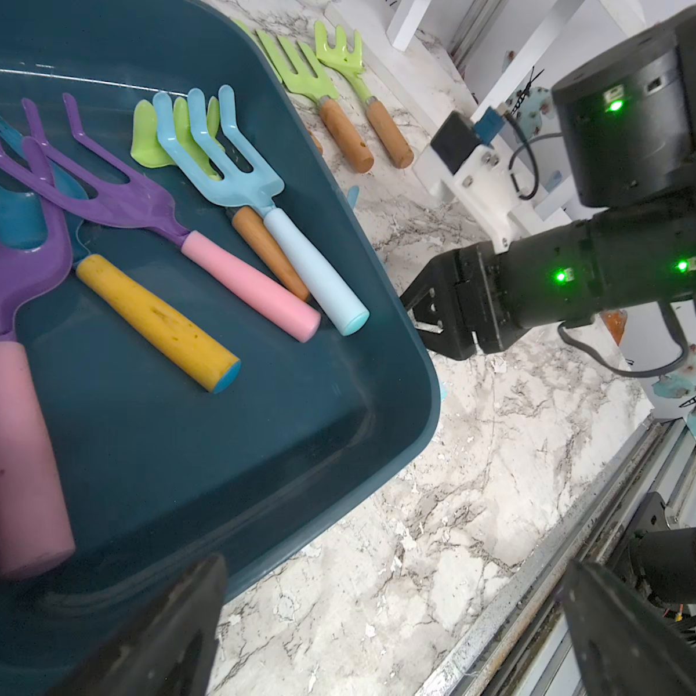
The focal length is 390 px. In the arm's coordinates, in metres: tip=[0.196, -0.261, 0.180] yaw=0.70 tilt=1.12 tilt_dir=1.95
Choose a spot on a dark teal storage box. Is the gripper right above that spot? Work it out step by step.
Dark teal storage box: at (195, 472)
Where the gripper would land: (229, 596)
Gap right in the image ≈ -0.033 m
Gap up in the image ≈ 0.058 m
Image right, in the arm's axes = (cos(yaw), sin(yaw)) = (cos(0.70), sin(0.70)) = (0.765, 0.644)
Image up, in the arm's axes = (-sin(yaw), cos(yaw)) = (-0.644, 0.765)
Move = gap right × image right + gap up × image up = -0.033 × (0.765, 0.644) + 0.058 × (-0.644, 0.765) = (-0.063, 0.023) m
New position = tip + move = (0.196, -0.261) + (-0.063, 0.023) = (0.133, -0.238) m
Distance to move = √((-0.063)² + 0.023²) = 0.067 m
Lined up (within 0.02 m)? 0.067 ≥ 0.02, so no
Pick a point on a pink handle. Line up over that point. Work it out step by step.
Pink handle: at (33, 537)
Where the gripper would land: (229, 596)
Gap right in the image ≈ -0.090 m
Gap up in the image ≈ 0.017 m
Image right, in the arm's axes = (cos(yaw), sin(yaw)) = (cos(0.70), sin(0.70)) = (0.765, 0.644)
Image up, in the arm's axes = (-sin(yaw), cos(yaw)) = (-0.644, 0.765)
Move = gap right × image right + gap up × image up = -0.090 × (0.765, 0.644) + 0.017 × (-0.644, 0.765) = (-0.080, -0.045) m
New position = tip + move = (0.196, -0.261) + (-0.080, -0.045) = (0.116, -0.306) m
Distance to move = √((-0.080)² + (-0.045)²) = 0.092 m
Lined up before moving (within 0.02 m)? 0.092 ≥ 0.02, so no
